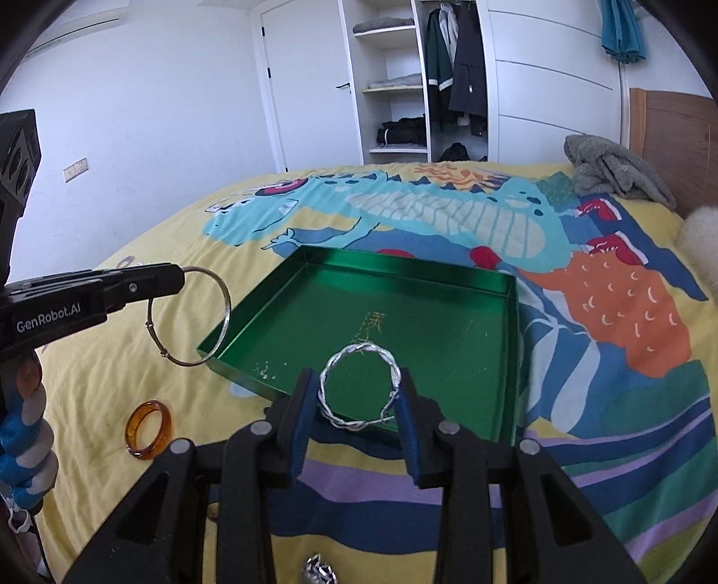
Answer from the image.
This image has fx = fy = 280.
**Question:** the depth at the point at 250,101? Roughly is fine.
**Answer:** 71 inches

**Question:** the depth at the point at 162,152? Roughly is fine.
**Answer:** 51 inches

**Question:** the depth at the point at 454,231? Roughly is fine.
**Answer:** 17 inches

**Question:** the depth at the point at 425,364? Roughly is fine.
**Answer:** 10 inches

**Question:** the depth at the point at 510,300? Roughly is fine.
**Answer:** 11 inches

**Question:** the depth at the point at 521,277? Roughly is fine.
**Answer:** 12 inches

